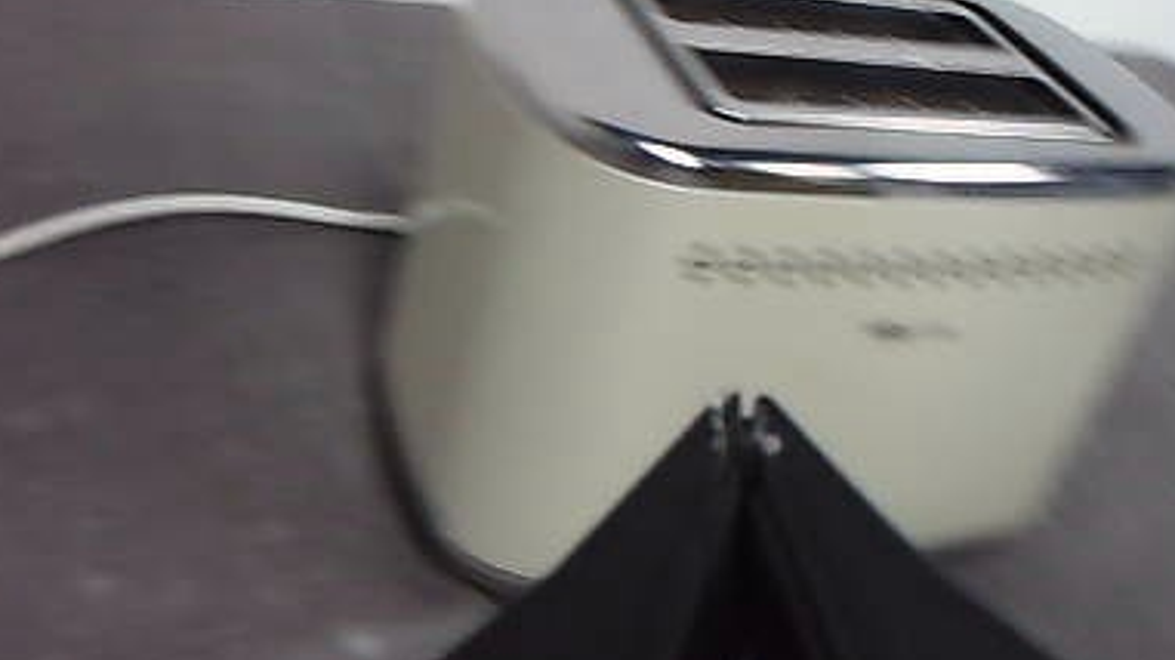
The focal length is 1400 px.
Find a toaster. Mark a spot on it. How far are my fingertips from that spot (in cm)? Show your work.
Where the fingertips would meet: at (740, 445), depth ≈ 13.3 cm
Toaster: at (880, 205), depth ≈ 39.3 cm
Forward = object depth − fingertip depth = 39.3 − 13.3 = 26.0 cm
Right of the fingertips ≈ 3.9 cm
Down from the fingertips ≈ -1.5 cm
Distance = √(forward² + right² + down²) = √(26.0² + 3.9² + (-1.5)²) = 26.3 cm
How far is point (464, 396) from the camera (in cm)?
42.5
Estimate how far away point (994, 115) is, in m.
0.480
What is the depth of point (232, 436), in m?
0.484
